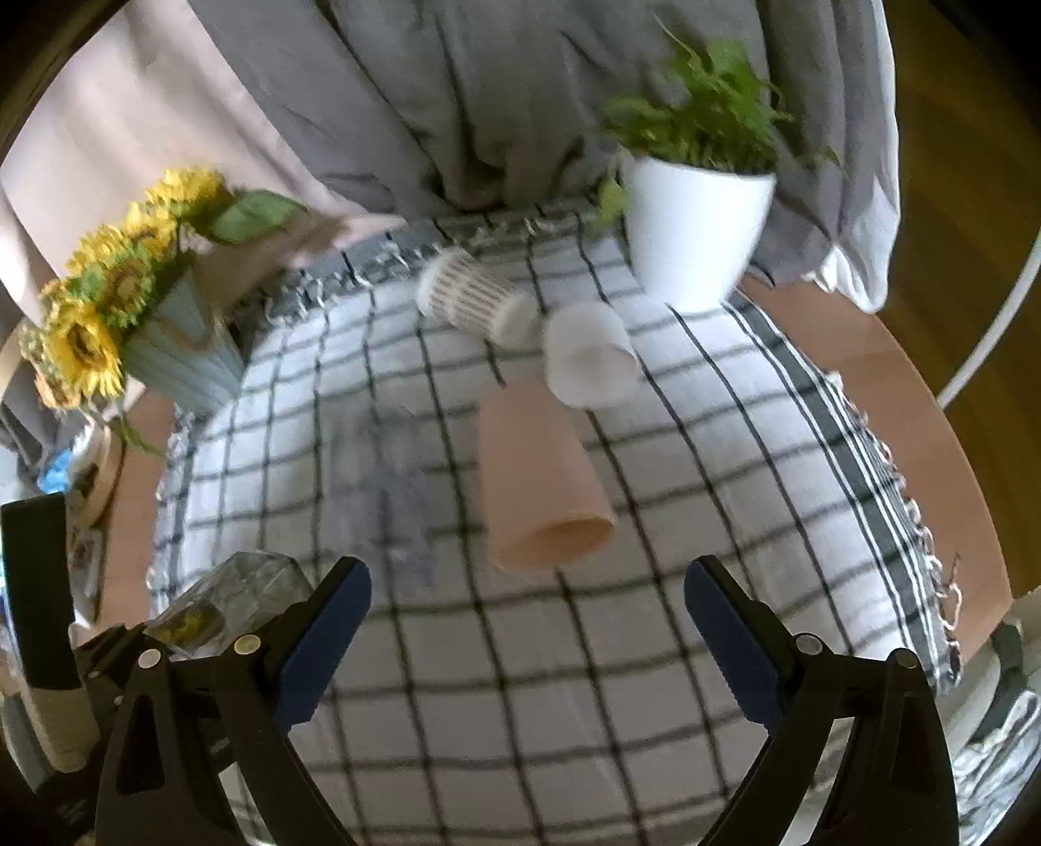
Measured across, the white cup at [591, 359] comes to 6.1 cm.
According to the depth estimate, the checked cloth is 20.9 cm from the camera.
